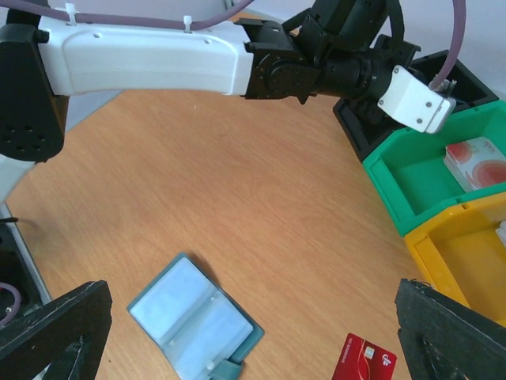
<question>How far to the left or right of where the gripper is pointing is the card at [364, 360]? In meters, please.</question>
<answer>0.122 m to the right, more or less.</answer>
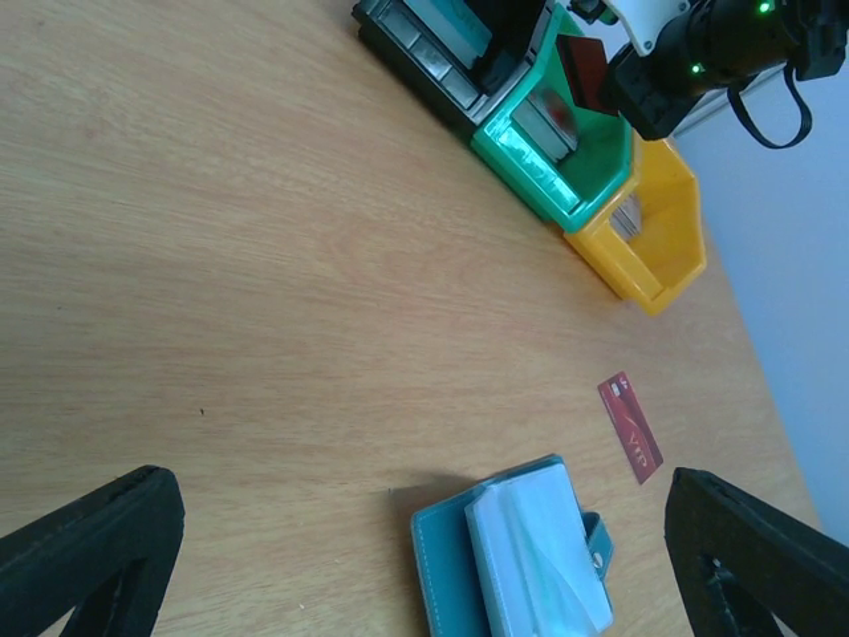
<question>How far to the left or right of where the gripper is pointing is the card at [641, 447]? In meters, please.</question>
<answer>0.181 m to the right, more or less.</answer>
